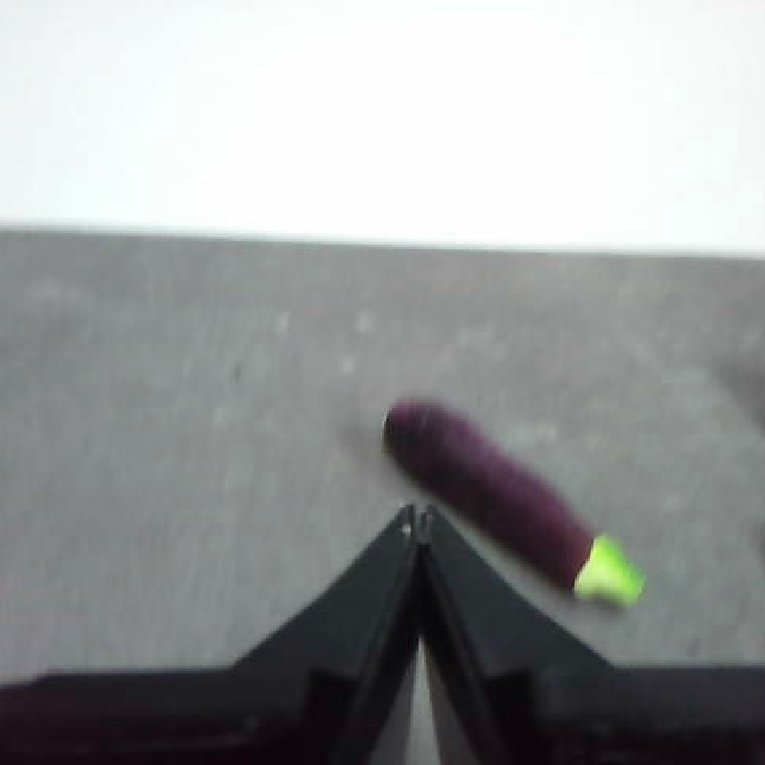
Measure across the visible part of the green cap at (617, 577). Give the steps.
Physical size ~ 2.7 cm
Opposite edges: (585, 562), (641, 589)
Apparent size = sqrt((641 - 585)**2 + (589 - 562)**2) = 62 px
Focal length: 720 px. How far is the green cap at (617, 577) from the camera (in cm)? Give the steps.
Depth = focal length * physical size / apparent size = 720 * 2.7 / 62 = 31.4 cm
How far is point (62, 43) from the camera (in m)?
0.614
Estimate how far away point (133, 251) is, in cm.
66.1
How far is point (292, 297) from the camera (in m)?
0.607
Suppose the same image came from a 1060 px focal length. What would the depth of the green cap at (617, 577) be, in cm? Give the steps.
Depth = focal length * physical size / apparent size = 1060 * 2.7 / 62 = 46.2 cm
